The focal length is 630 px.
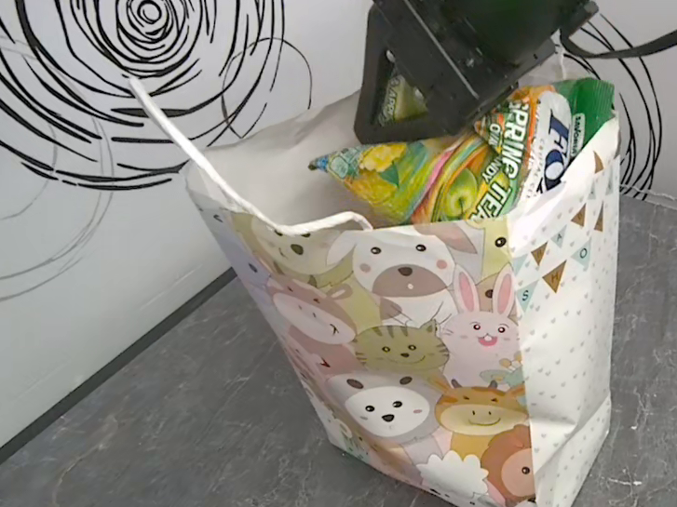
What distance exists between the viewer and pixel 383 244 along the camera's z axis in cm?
29.4

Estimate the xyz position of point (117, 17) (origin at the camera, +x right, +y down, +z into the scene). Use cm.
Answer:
(-17.8, -19.3, 65.1)

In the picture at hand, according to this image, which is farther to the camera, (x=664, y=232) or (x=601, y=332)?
(x=664, y=232)

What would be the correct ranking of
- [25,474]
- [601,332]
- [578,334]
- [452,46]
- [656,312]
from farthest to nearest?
[25,474], [656,312], [601,332], [578,334], [452,46]

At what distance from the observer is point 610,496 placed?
0.426 m

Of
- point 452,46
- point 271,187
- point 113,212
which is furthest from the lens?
point 113,212

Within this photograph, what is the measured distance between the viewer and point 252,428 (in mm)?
577

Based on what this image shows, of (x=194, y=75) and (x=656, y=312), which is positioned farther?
(x=194, y=75)

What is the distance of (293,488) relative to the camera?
0.519m

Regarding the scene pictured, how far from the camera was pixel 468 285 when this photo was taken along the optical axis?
0.965ft

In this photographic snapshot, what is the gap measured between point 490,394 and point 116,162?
464 millimetres

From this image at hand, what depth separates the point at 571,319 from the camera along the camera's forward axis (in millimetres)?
316

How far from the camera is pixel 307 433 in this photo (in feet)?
1.822

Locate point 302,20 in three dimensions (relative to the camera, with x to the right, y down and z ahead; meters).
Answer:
(-0.031, -0.247, 0.778)

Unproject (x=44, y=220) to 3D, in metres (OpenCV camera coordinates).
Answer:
(-0.238, -0.024, 0.655)

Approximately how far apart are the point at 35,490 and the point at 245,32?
44.4 cm

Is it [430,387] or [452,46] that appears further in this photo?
[430,387]

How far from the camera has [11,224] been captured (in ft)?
2.100

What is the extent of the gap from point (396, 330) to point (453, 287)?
0.148 ft

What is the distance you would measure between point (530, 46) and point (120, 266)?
529 millimetres

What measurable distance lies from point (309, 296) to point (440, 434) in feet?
0.388

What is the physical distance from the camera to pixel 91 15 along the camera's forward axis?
0.636 m

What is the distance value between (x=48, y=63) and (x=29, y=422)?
301mm
